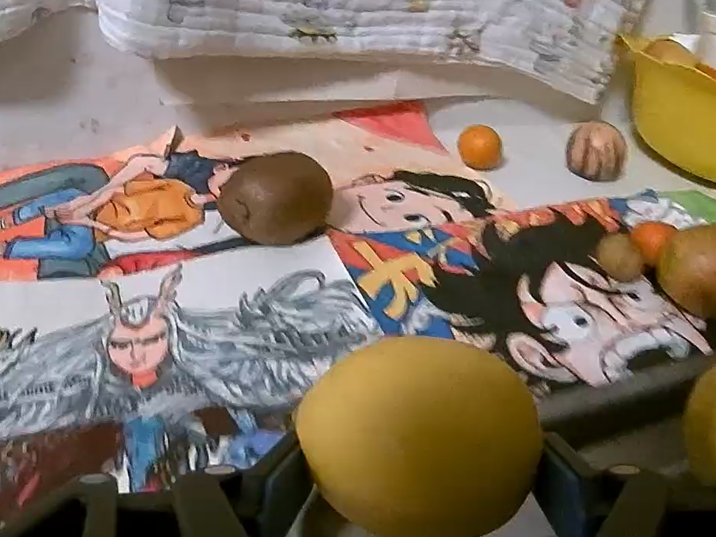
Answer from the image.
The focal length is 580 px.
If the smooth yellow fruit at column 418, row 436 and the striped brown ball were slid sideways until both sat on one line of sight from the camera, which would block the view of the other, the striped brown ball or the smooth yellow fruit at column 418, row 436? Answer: The smooth yellow fruit
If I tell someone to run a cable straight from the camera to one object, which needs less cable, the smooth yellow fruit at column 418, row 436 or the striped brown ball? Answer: The smooth yellow fruit
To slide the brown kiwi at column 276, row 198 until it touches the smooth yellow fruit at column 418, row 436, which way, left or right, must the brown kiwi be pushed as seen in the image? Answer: Right
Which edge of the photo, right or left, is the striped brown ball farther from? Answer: Left
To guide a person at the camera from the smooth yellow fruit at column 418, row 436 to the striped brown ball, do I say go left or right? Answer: Right
